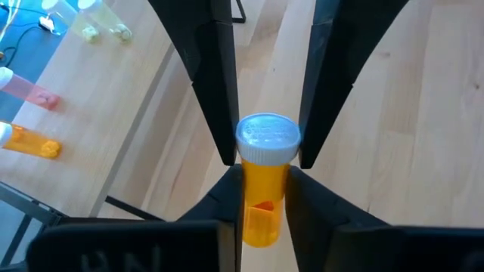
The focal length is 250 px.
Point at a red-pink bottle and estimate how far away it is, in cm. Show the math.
Position in the image: (16, 85)
Edges: (21, 98), (30, 82)
Span in the image = √((30 − 21)² + (98 − 82)²) = 18 px
Physical span ≈ 2.2 cm
Distance = focal length × physical span / span in the image = 250 × 2.2 / 18 = 30.6 cm
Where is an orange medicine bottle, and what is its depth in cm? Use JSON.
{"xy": [268, 134], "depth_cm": 9.7}
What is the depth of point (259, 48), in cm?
45.5
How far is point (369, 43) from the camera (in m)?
0.072
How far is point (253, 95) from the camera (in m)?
0.423
